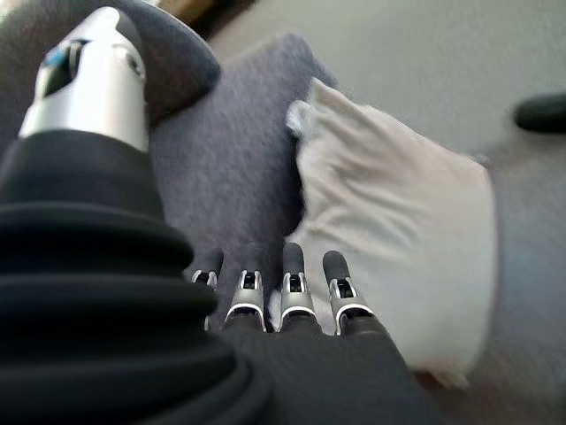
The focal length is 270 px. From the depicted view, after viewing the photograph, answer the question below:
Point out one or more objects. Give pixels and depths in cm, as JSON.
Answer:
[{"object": "cushion", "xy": [402, 257], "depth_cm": 33.0}]

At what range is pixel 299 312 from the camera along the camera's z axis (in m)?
0.11

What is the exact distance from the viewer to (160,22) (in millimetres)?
476

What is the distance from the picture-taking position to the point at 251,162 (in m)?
0.40

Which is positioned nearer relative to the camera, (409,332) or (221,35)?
(409,332)

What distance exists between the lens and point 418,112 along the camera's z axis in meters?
0.63

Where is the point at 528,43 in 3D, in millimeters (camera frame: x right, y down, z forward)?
(497, -287, 522)

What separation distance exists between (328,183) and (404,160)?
0.10 metres

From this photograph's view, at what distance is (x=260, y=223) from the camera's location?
0.38 meters

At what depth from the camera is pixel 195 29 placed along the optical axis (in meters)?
1.49

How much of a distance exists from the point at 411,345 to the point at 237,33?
4.607ft

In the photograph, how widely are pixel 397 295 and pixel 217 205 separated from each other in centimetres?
26.4

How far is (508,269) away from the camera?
46.4cm

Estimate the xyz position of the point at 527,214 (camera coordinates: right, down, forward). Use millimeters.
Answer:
(439, 31, 465)

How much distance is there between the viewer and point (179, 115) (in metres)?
0.61

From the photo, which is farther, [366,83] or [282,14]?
[282,14]

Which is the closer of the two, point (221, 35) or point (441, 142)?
point (441, 142)

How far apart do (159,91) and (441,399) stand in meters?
0.78
